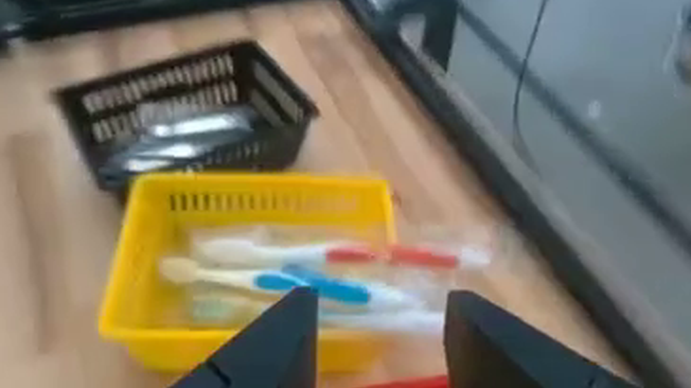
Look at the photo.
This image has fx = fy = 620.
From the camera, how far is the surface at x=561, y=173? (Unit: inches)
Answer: 68.4in
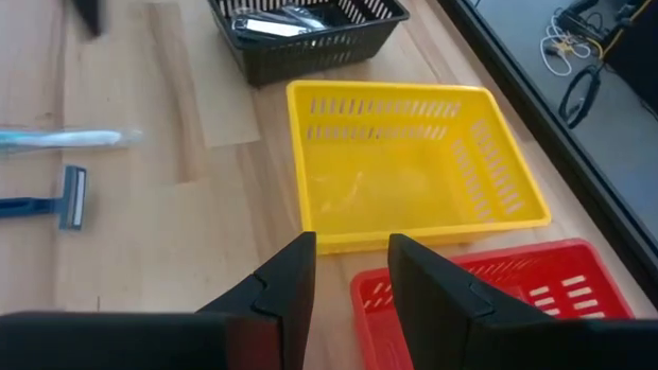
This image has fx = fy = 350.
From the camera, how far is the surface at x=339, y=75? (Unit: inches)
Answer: 12.4in
